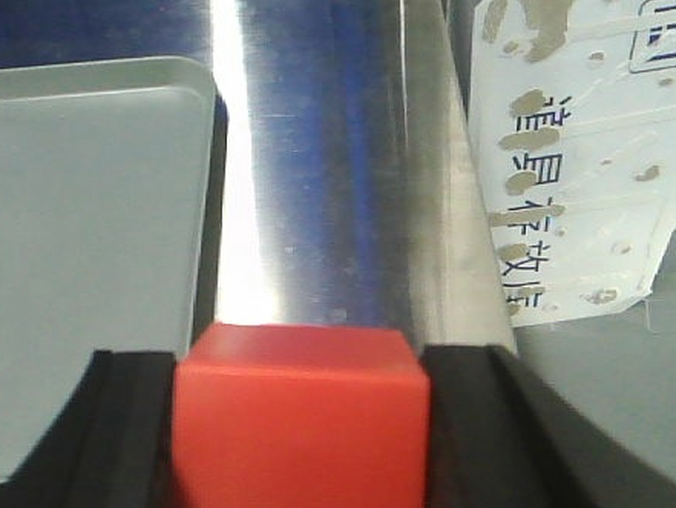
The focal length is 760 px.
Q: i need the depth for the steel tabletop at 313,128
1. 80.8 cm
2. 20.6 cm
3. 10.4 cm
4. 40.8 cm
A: 4
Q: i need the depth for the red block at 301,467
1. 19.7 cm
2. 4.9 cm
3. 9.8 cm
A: 3
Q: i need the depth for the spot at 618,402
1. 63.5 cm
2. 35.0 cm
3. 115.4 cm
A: 3
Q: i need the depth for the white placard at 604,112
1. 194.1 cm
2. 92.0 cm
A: 2
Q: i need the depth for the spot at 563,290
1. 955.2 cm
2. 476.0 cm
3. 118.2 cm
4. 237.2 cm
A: 3
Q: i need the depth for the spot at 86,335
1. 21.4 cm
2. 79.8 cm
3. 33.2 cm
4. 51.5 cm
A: 3
